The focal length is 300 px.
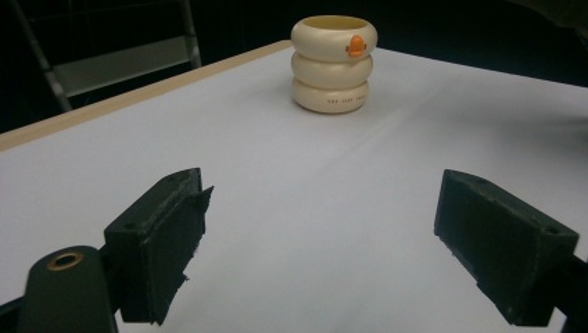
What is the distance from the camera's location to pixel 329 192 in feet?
0.881

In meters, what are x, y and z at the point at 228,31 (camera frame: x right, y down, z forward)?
(-0.389, -0.800, 1.772)

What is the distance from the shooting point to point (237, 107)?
0.393 meters

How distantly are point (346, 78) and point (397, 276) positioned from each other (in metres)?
0.227

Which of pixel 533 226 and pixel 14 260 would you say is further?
pixel 14 260

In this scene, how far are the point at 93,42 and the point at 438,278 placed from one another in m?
1.772

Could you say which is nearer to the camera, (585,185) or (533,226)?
(533,226)

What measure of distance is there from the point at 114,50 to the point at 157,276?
1.817m

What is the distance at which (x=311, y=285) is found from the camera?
0.652 ft

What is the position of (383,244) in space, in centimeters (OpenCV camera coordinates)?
(6.7, 5.8, 22.5)

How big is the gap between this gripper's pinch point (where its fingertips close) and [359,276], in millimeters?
118

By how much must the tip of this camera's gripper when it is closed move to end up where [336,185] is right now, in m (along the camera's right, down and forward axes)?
(0.029, 0.010, 0.163)

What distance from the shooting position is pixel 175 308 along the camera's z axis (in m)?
0.185

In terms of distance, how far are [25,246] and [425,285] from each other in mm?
286

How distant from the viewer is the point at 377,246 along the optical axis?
0.734 ft

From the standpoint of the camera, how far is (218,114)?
14.95 inches

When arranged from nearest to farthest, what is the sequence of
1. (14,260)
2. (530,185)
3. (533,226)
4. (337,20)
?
(533,226)
(14,260)
(530,185)
(337,20)

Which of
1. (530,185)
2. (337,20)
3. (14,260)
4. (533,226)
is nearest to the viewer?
(533,226)

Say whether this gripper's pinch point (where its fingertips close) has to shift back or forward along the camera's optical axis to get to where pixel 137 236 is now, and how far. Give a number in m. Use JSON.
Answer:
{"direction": "back", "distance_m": 0.051}

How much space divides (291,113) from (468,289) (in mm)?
265

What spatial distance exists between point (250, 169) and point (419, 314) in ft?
0.602

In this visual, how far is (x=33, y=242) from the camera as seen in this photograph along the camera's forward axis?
0.222 meters

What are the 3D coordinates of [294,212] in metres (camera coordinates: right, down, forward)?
(0.001, 0.038, 0.249)

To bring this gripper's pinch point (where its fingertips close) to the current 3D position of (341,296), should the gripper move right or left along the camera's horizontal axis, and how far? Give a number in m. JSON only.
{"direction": "right", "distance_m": 0.021}

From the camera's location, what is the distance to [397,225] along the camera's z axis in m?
0.240

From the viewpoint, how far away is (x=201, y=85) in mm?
452
